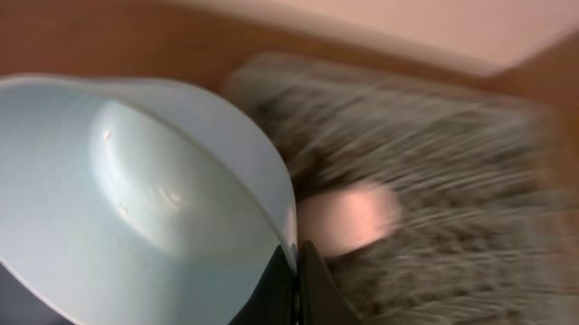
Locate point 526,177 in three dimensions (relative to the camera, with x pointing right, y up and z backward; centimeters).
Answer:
(39.7, -2.7, -48.1)

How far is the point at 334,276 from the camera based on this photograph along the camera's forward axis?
352mm

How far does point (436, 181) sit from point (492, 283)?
0.547 ft

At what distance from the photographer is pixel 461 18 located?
1.592ft

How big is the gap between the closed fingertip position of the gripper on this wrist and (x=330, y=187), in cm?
29.7

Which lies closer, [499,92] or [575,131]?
[575,131]

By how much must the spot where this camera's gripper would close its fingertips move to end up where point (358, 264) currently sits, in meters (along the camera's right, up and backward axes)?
(0.090, -0.094, -0.272)

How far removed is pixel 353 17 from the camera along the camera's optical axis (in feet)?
1.543

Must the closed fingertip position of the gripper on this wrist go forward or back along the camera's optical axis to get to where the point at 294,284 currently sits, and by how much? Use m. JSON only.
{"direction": "back", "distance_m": 0.021}

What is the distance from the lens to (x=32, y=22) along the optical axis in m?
0.338

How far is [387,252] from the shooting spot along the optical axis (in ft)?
1.262

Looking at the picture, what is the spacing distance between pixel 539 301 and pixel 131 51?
0.664 m

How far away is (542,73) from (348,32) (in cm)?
40.5

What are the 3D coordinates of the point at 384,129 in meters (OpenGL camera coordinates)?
(0.144, 0.047, -0.436)

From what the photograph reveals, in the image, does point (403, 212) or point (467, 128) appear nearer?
point (403, 212)

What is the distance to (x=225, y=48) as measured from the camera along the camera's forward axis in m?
0.423

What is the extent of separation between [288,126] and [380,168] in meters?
0.144

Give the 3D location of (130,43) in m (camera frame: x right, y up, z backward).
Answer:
(-0.200, 0.151, -0.373)

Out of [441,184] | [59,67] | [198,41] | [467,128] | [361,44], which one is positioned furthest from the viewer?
[361,44]

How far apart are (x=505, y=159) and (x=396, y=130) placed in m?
0.207

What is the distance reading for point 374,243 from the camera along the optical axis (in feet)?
1.252

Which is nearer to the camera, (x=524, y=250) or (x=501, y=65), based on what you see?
(x=524, y=250)

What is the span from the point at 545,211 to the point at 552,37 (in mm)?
326

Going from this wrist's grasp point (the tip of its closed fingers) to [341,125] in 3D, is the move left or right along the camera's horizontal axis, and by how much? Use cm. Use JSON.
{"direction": "right", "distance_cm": 7.8}

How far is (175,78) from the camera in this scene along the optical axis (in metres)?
0.379

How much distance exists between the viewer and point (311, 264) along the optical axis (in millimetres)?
75

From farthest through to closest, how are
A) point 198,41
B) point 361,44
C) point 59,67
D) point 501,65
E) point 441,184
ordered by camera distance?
point 501,65
point 361,44
point 441,184
point 198,41
point 59,67
